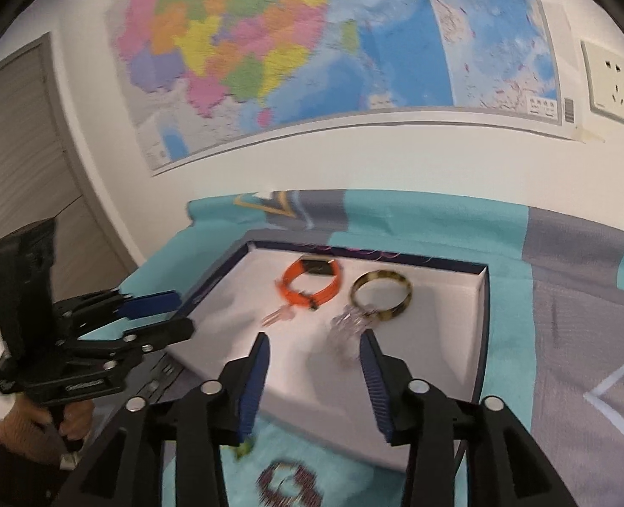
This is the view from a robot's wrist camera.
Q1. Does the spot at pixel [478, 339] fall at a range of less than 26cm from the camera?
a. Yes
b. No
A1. a. Yes

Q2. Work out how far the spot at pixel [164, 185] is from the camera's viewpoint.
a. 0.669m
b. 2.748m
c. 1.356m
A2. a. 0.669m

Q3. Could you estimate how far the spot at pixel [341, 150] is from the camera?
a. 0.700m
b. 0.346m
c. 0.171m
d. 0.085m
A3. b. 0.346m

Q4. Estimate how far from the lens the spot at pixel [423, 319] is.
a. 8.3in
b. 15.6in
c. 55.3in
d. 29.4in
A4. a. 8.3in

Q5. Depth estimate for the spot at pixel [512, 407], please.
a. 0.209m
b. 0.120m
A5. b. 0.120m

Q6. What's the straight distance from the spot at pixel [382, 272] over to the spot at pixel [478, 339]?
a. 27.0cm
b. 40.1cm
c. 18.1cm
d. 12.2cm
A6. d. 12.2cm

